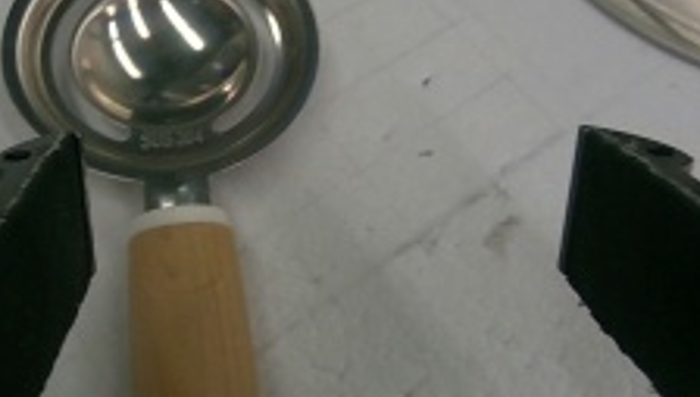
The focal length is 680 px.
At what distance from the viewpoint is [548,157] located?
0.167 meters

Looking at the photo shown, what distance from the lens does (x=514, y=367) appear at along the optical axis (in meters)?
0.145

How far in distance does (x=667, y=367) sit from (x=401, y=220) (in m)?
0.073

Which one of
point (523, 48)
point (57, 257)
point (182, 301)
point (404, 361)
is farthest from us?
point (523, 48)

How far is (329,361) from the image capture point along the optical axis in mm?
139

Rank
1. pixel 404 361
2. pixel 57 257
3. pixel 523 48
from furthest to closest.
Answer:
pixel 523 48, pixel 404 361, pixel 57 257

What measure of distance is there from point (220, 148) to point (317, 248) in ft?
0.100

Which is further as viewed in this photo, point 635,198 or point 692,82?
point 692,82

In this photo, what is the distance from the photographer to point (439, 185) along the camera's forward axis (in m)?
0.160

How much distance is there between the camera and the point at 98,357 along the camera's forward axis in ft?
0.433

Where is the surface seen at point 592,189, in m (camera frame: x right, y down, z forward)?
(0.033, -0.002, 0.101)

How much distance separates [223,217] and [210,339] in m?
0.025

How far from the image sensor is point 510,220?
159 millimetres

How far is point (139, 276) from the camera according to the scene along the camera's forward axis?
125 millimetres

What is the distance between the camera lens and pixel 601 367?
148 millimetres

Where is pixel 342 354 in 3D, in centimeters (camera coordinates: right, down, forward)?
(-0.2, 3.1, 14.0)

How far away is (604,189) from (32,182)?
0.076 m

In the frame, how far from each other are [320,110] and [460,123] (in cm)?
3.4

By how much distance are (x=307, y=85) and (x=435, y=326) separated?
60mm

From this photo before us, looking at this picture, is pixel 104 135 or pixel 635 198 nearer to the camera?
pixel 635 198

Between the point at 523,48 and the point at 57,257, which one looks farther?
the point at 523,48

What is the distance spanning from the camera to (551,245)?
15.8 centimetres

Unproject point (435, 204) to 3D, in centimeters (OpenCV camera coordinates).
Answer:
(1.9, 0.1, 15.8)
